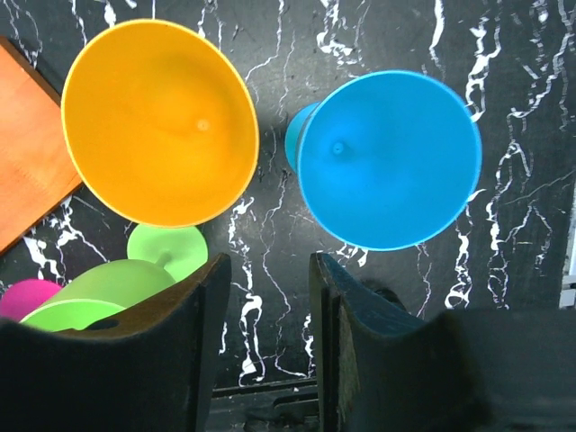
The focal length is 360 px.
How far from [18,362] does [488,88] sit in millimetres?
372

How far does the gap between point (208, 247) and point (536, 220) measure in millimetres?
329

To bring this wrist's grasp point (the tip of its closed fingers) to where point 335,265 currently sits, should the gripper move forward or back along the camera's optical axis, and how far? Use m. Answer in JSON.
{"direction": "back", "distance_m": 0.026}

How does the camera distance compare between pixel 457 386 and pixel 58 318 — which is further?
pixel 58 318

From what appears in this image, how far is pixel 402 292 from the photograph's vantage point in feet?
1.200

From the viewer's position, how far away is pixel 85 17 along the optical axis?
274 mm

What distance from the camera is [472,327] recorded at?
0.034 metres

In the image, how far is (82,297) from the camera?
0.546ft

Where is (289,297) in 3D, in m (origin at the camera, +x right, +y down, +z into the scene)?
(0.001, 0.078, 0.357)

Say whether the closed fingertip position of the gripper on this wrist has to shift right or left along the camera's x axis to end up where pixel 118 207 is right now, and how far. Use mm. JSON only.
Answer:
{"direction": "left", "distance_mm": 67}

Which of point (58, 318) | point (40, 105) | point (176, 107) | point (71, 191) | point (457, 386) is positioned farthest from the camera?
point (71, 191)

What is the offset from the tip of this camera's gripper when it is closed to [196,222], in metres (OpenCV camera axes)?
(-0.033, -0.015, 0.010)

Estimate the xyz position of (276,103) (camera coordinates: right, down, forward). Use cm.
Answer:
(-1.0, -9.9, 30.4)

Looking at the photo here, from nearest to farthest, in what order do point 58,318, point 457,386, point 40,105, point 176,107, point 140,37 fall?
point 457,386
point 140,37
point 58,318
point 176,107
point 40,105

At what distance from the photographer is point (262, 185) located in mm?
323

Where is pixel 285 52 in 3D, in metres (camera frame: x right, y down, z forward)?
(-0.002, -0.139, 0.293)

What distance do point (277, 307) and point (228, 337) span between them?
6.1 centimetres

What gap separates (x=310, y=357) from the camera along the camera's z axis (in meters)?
0.379

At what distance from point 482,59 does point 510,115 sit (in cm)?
5.8

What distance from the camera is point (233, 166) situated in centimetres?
19.8

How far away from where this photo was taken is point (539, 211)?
13.87 inches

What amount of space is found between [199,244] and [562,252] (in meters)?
0.373

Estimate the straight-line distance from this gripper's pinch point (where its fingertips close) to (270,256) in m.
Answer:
0.195

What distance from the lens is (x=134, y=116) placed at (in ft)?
0.639

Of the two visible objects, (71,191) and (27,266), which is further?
(27,266)

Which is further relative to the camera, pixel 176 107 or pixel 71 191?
pixel 71 191

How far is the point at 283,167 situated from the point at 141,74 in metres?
0.161
